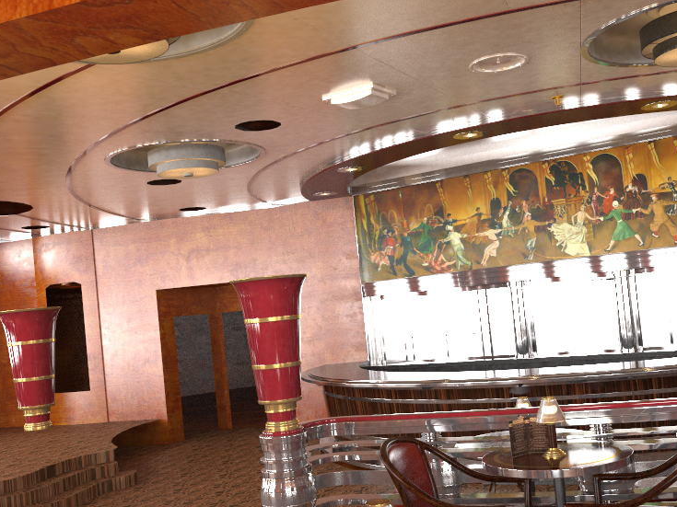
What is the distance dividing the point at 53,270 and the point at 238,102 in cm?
811

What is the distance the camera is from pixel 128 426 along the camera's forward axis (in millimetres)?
12438

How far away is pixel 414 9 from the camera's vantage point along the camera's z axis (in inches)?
197

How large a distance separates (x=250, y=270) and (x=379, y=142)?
4697 mm

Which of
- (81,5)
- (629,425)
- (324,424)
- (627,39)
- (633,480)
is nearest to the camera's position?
(81,5)

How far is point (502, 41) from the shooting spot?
5.76 meters

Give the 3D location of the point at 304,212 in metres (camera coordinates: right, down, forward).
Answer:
(-0.52, -0.63, 12.60)

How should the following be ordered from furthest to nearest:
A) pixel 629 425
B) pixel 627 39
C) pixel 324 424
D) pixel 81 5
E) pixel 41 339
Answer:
pixel 629 425
pixel 627 39
pixel 41 339
pixel 324 424
pixel 81 5

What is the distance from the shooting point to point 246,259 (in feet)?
42.5

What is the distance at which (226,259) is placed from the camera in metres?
13.0

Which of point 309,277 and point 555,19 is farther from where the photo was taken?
point 309,277

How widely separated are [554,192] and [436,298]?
2.37 metres

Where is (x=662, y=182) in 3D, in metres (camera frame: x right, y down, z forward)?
(3.96, -0.87, 9.85)

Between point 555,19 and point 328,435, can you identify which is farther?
point 555,19

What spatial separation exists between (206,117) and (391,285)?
5.46m

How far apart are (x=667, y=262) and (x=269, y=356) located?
7291mm

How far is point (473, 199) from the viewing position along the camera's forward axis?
445 inches

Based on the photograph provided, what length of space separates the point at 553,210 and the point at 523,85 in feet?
13.0

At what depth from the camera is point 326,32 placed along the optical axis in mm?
5283

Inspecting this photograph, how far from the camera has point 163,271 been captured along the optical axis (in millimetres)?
13128

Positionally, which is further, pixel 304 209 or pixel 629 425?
pixel 304 209

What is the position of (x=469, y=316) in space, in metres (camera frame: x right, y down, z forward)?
(1.86, 0.91, 11.54)

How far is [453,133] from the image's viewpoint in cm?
846
